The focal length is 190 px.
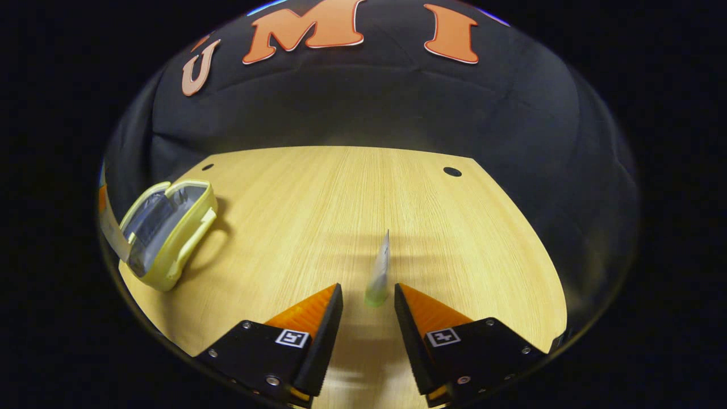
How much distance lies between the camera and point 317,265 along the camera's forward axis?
0.228 meters

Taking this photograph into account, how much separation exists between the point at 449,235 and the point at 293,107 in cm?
54.1

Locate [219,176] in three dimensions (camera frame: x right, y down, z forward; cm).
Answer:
(-44.7, -11.7, 42.3)

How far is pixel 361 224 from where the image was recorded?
0.289 m

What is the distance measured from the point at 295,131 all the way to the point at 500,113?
649 millimetres

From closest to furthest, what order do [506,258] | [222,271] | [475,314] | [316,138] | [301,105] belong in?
1. [475,314]
2. [222,271]
3. [506,258]
4. [301,105]
5. [316,138]

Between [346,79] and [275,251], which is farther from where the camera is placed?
[346,79]

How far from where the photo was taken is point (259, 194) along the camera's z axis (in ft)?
1.158

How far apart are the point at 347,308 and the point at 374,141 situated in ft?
1.626

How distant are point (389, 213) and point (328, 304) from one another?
0.220m

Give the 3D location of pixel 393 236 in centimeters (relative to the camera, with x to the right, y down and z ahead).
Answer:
(4.4, 4.5, 27.0)

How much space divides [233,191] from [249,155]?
24.4 centimetres

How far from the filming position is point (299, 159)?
47.3 centimetres

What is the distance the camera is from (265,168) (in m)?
0.445

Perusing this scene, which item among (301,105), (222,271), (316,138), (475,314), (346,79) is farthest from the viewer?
(316,138)

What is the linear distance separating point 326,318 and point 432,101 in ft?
1.786

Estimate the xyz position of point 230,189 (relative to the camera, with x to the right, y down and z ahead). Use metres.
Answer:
(-0.341, -0.058, 0.370)

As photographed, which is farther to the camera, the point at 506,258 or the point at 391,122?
the point at 391,122

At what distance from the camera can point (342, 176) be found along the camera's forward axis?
40.1 centimetres

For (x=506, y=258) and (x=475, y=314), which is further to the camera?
(x=506, y=258)

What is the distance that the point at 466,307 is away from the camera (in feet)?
0.561

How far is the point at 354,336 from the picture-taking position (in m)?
0.153

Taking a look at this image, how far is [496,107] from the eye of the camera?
0.347m
